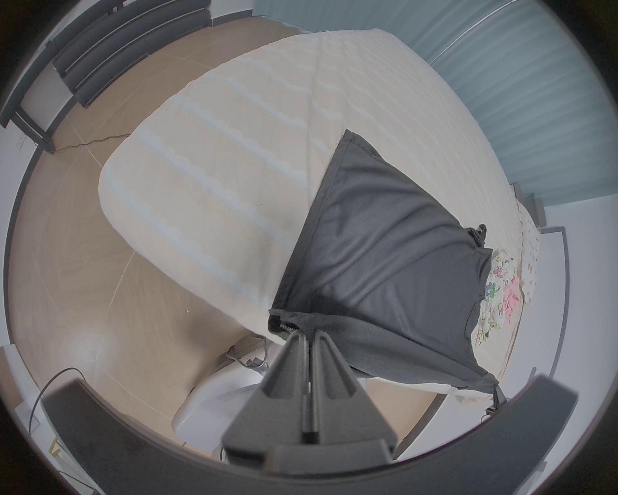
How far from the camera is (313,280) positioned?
200mm

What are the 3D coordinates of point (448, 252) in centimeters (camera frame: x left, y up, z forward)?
(-30.6, -1.0, 30.0)

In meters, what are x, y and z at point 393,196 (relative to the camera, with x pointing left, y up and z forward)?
(-0.140, 0.085, 0.252)

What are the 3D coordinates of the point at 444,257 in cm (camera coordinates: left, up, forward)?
(-28.9, -2.1, 29.5)

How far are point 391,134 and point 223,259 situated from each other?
1.246 feet

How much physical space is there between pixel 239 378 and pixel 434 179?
0.678m

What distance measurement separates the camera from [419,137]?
31.5 centimetres

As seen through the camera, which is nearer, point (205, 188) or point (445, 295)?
point (205, 188)

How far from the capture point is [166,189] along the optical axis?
163 millimetres

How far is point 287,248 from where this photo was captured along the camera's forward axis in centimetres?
20.5

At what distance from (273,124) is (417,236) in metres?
0.302

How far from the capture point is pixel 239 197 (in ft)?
0.631

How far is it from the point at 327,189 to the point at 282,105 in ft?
0.537

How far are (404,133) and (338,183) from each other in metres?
0.254

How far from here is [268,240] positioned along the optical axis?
20.0cm

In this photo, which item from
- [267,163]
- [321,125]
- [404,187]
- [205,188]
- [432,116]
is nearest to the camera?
[205,188]

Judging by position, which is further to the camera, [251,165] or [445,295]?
[445,295]

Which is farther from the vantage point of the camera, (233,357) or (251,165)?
(233,357)

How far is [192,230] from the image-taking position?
6.82 inches

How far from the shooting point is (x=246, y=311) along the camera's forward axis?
19.5 cm

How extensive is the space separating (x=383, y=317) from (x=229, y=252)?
239 millimetres

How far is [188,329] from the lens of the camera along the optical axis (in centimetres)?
51.5

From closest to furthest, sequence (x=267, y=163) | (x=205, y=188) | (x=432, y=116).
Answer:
(x=205, y=188) < (x=267, y=163) < (x=432, y=116)
